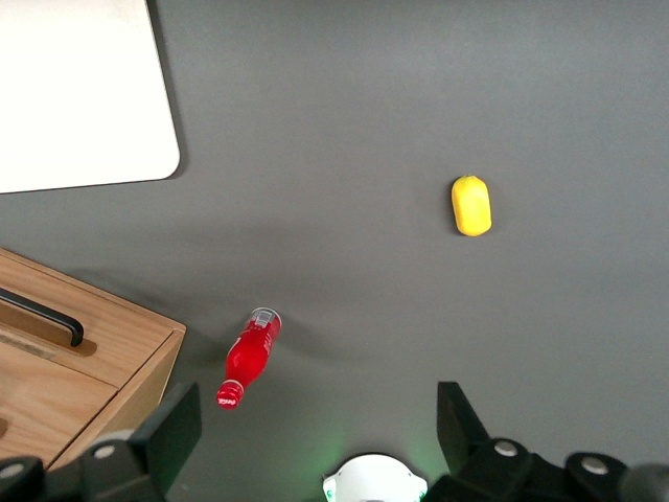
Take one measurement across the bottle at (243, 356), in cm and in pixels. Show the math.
True span ≈ 5.0 cm
Opposite edges: (231, 349), (264, 368)
Span in pixels = sqrt((264 - 231)^2 + (368 - 349)^2) = 38 px
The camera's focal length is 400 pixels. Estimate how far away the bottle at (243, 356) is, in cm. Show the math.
Depth = focal length * true span / span in pixels = 400 * 5.0 / 38 = 52.6 cm
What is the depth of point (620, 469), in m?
0.086
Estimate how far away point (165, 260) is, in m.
0.614
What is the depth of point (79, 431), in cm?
42.0
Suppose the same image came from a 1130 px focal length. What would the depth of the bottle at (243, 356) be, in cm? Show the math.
Depth = focal length * true span / span in pixels = 1130 * 5.0 / 38 = 148.7 cm
